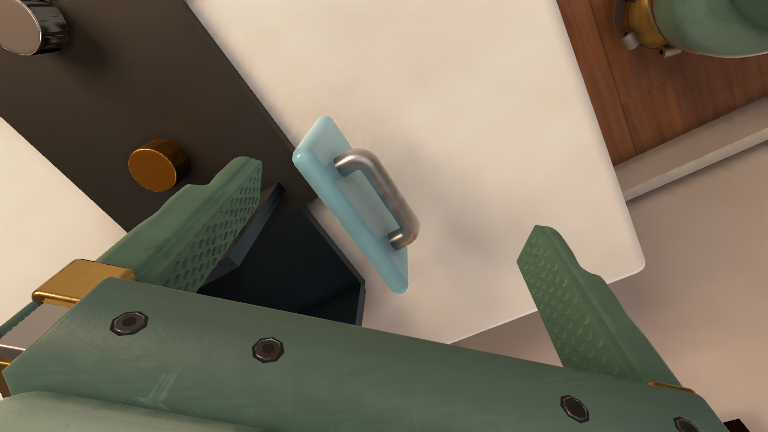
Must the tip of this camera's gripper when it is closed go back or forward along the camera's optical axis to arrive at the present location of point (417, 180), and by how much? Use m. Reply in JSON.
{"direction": "forward", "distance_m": 0.093}

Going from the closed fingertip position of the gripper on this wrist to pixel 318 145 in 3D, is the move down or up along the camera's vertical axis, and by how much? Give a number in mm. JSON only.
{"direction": "up", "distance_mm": 30}

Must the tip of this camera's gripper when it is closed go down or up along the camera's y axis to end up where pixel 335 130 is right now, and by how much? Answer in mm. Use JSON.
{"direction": "up", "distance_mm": 44}

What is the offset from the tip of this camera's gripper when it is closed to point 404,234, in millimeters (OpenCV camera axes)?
(5, 10, 33)

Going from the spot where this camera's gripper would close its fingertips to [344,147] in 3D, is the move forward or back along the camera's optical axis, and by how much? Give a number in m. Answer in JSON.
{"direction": "forward", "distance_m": 0.041}

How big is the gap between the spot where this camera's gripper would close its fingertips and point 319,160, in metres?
0.04

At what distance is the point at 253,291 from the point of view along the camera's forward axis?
0.946 ft

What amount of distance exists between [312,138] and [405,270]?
80 millimetres

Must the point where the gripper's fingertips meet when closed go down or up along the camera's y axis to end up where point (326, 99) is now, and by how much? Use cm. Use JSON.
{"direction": "up", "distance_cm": 6.9}

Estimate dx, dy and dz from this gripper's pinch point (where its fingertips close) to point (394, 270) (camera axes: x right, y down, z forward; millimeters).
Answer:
(0, 27, 27)

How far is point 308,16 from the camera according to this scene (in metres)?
0.20

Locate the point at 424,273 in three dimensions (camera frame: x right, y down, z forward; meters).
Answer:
(0.031, 0.044, 0.284)

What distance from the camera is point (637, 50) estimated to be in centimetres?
87.6

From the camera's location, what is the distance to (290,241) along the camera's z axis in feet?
0.87

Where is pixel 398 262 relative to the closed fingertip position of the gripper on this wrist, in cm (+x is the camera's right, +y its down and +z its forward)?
(0.2, 2.4, 3.3)

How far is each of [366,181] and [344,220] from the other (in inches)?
1.67

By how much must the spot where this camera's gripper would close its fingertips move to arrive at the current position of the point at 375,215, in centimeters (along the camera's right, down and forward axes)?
(-1.0, 0.1, 3.5)

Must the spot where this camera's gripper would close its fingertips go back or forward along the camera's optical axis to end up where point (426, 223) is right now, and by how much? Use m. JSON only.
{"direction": "forward", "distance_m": 0.109}

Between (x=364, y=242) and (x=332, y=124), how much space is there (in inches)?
2.62

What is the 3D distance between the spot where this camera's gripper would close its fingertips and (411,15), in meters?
0.12
